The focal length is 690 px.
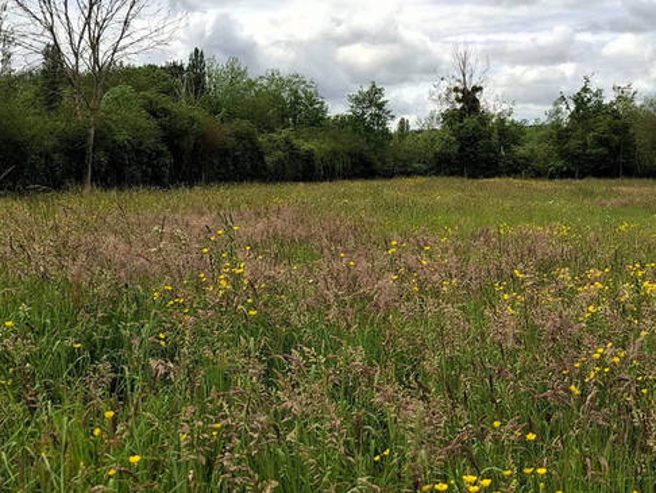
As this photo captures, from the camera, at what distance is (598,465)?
3.27m

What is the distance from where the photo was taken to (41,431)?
367cm

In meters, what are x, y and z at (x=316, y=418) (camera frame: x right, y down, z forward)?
(-0.04, 0.81, 3.54)

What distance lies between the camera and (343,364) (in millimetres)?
4229

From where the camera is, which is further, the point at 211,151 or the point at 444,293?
the point at 211,151

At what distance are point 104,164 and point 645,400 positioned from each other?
2606 centimetres

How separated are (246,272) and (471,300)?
196cm

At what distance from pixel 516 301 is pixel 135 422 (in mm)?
3308

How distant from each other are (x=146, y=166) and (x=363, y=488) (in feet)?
92.8

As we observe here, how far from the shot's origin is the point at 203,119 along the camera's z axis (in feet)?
111

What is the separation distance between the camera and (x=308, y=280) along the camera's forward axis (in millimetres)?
5927

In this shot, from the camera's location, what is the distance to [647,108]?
180ft

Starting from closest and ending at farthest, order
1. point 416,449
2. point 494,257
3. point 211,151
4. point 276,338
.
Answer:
point 416,449
point 276,338
point 494,257
point 211,151

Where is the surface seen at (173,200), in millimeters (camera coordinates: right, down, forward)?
(-3669, -1178, 17133)

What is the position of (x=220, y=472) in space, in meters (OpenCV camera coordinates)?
(-0.46, 0.99, 3.33)

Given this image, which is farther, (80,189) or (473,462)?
(80,189)

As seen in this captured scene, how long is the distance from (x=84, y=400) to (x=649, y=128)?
55.9 m

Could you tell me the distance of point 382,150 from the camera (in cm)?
5481

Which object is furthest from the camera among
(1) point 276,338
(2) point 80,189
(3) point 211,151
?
(3) point 211,151

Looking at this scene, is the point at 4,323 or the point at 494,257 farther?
the point at 494,257

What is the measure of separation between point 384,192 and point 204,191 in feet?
21.9

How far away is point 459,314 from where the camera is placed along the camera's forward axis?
499 cm

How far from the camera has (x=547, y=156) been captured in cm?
5458
